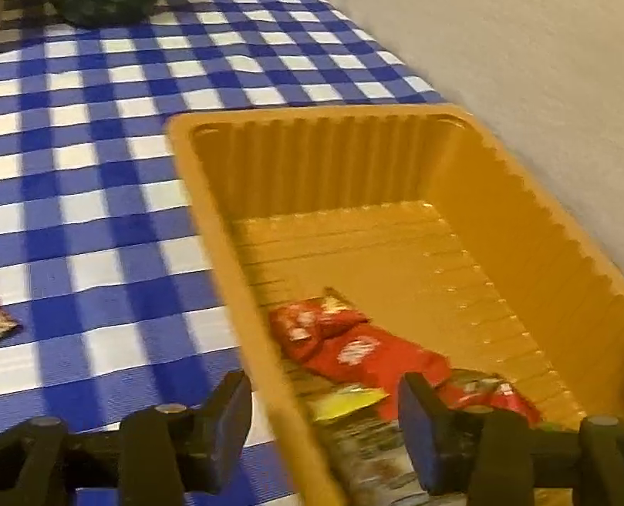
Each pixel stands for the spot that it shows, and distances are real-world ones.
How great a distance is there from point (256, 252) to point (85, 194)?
0.395 ft

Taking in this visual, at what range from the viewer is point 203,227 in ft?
0.846

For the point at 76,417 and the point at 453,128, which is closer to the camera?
the point at 76,417

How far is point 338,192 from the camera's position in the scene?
1.240 feet

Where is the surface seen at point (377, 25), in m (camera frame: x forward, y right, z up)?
(0.613, 0.073, 0.258)

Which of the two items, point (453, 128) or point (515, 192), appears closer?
point (515, 192)

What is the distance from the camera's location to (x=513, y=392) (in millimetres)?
261

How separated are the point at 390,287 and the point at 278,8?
1.391 ft

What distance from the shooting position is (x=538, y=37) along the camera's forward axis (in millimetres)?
426

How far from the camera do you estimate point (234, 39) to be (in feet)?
1.795

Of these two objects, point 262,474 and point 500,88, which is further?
point 500,88

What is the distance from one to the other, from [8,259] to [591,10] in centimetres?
44.0

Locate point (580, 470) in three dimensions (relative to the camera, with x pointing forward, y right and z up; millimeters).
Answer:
(82, 44, -36)

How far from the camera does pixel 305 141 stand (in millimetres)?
349

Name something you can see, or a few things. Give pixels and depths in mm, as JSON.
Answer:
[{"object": "orange plastic tray", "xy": [312, 122], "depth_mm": 344}, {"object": "pale wall", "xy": [613, 65], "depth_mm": 370}]

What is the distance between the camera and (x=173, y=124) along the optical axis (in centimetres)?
30.9

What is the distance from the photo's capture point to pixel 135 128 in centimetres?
41.3

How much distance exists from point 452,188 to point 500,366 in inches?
5.35
